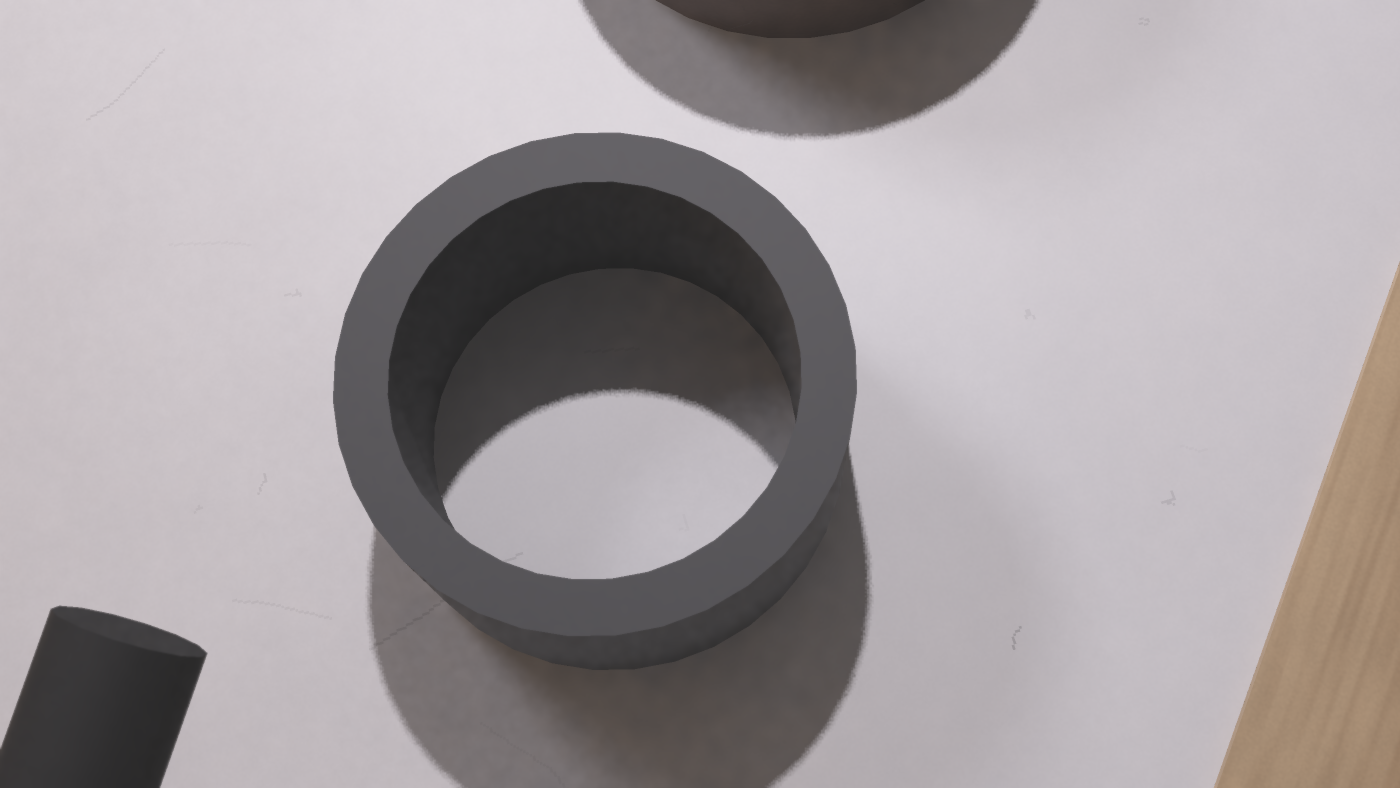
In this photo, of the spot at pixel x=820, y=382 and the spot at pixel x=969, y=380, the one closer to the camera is the spot at pixel x=820, y=382.
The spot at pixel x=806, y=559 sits 14 in from the camera.
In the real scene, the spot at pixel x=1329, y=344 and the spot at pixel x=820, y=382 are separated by 5 in, point to point.
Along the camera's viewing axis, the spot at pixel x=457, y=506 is 15 in out.
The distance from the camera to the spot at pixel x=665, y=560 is 14 in.
